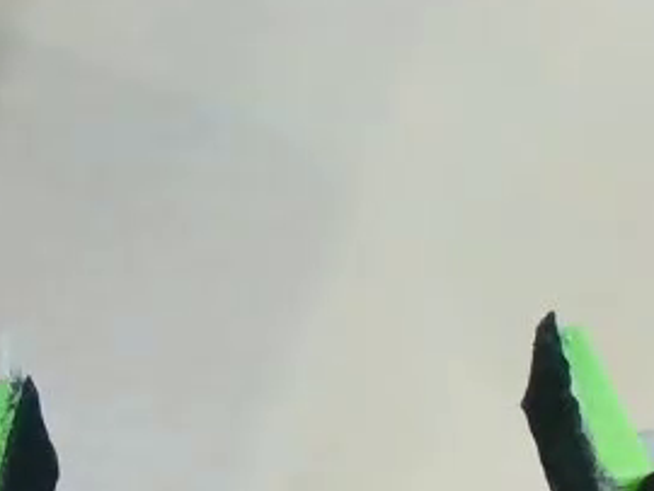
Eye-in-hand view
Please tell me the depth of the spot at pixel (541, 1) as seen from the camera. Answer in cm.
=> around 34.4 centimeters
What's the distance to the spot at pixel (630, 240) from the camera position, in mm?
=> around 365 millimeters
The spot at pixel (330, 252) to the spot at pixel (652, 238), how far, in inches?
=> around 5.6 inches
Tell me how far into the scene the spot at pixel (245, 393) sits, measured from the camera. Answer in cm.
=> around 35.9 centimeters
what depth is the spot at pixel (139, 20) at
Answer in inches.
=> around 13.0 inches
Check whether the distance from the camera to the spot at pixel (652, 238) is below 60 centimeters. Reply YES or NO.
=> YES
